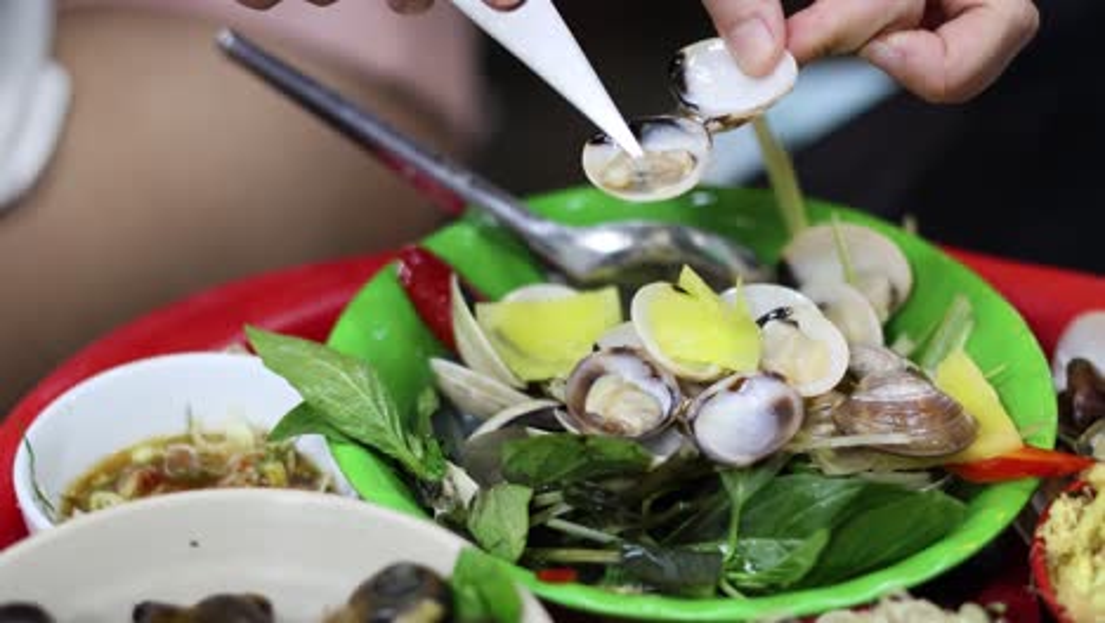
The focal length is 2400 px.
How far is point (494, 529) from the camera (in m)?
0.653
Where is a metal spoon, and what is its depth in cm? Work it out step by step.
Pixel: (468, 187)
Edge pixels: (218, 41), (756, 277)
Apparent size = sqrt((756 - 218)^2 + (277 - 41)^2) = 587 px
Real size ≈ 19.1 cm
Depth = focal length * real size / apparent size = 2400 * 19.1 / 587 = 78.1 cm
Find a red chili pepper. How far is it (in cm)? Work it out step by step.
Pixel: (1021, 466)
Edge pixels: (945, 468), (1094, 461)
Apparent size = sqrt((1094 - 945)^2 + (468 - 461)^2) = 149 px
Real size ≈ 4.1 cm
Depth = focal length * real size / apparent size = 2400 * 4.1 / 149 = 66.0 cm
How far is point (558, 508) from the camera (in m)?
0.671
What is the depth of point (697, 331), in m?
0.671
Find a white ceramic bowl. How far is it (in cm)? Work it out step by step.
Pixel: (149, 416)
Edge pixels: (17, 451), (286, 383)
Apparent size = sqrt((286 - 17)^2 + (451 - 383)^2) = 277 px
Real size ≈ 8.4 cm
Depth = focal length * real size / apparent size = 2400 * 8.4 / 277 = 72.8 cm
